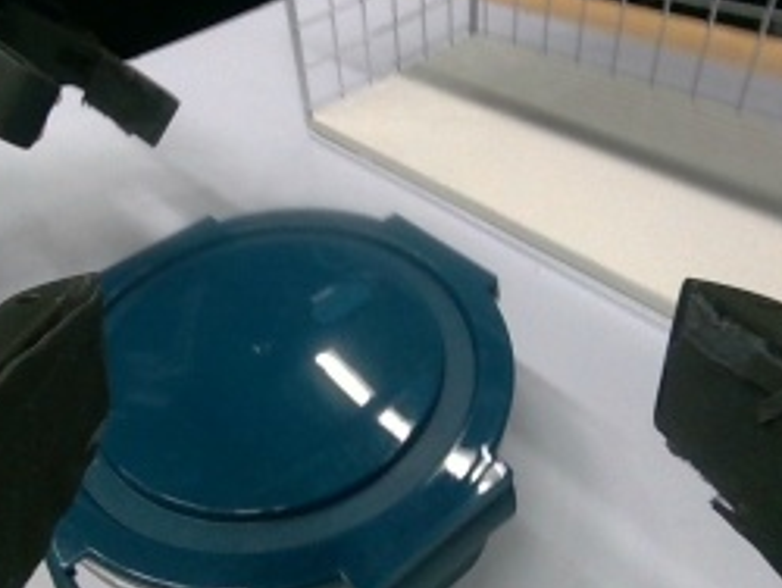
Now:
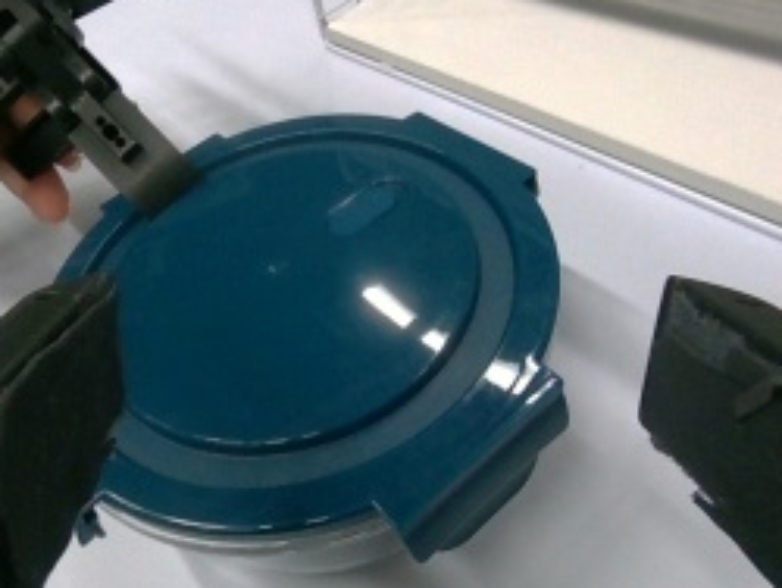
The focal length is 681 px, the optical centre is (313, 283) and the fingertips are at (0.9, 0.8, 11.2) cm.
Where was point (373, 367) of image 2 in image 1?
[343, 447]
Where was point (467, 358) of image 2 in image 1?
[429, 445]
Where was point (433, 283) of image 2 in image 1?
[402, 373]
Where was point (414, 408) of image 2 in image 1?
[380, 488]
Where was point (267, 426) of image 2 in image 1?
[243, 495]
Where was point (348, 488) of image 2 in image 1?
[314, 559]
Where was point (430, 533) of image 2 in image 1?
out of view
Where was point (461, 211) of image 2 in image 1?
[430, 309]
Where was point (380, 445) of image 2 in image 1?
[345, 521]
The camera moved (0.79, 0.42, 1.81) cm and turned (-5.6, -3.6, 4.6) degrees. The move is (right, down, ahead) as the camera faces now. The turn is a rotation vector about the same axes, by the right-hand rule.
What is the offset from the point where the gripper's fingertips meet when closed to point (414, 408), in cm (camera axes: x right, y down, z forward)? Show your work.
Same point in image 1: (380, 488)
Lens distortion: small
Corrected for the turn = (380, 488) rotated by (5.6, 3.6, -4.6) degrees = (435, 411)
Shift in x = 435 − 414 = 21 px
Pixels from centre = 435 − 313 = 122 px
Depth = (focal length × move right − pixels from centre × move ahead) / shift = (681 × 0.79 − 122 × 1.81) / 21 = (537.99 − 220.82) / 21 = 317.17 / 21 = 15.1 cm
Right of the camera = (x − centre x) × depth / focal length = (414 − 313) × 15.1 / 681 = 2.2 cm
Down from the camera = (y − centre y) × depth / focal length = (408 − 283) × 15.1 / 681 = 2.8 cm
Offset = (right, down, depth) − fingertips = (2.2, 2.8, 15.1) − (0.9, 0.8, 11.2) = (1.3, 2.0, 3.9) cm
Would the fingertips close on that exact spot? no
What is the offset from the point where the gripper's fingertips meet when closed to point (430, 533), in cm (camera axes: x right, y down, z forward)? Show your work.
Same point in image 1: out of view, so can't triangulate
Depth by eye ≈ 13.7 cm
Right of the camera = (x − centre x) × depth / focal length = (430 − 313) × 13.7 / 681 = 2.4 cm
Down from the camera = (y − centre y) × depth / focal length = (533 − 283) × 13.7 / 681 = 5.0 cm
Offset = (right, down, depth) − fingertips = (2.4, 5.0, 13.7) − (0.9, 0.8, 11.2) = (1.5, 4.2, 2.5) cm
Would the fingertips close on that exact spot? no
